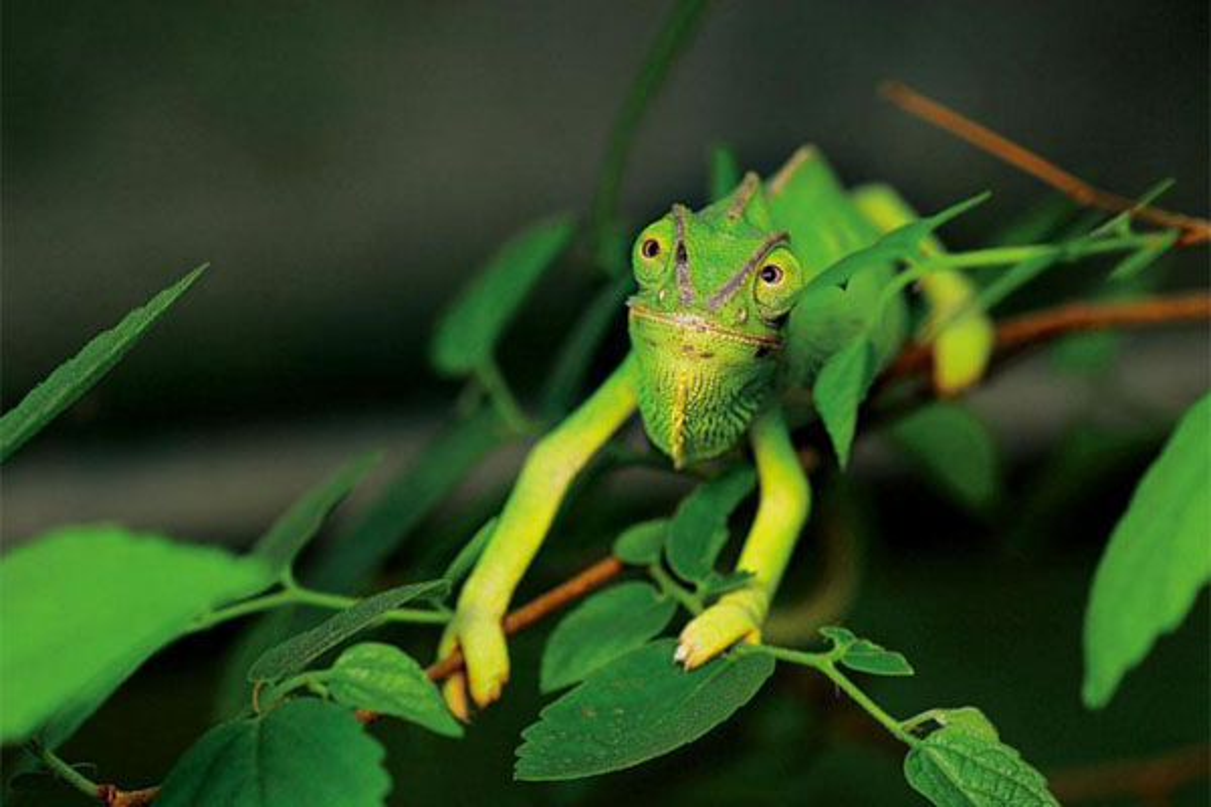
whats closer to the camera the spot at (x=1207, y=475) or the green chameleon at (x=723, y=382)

spot at (x=1207, y=475)

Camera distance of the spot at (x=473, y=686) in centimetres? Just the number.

34.6

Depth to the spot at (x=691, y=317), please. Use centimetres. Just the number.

33.7

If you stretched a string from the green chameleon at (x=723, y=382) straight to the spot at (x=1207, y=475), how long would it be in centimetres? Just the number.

10.2

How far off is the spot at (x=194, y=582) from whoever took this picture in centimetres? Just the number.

21.6

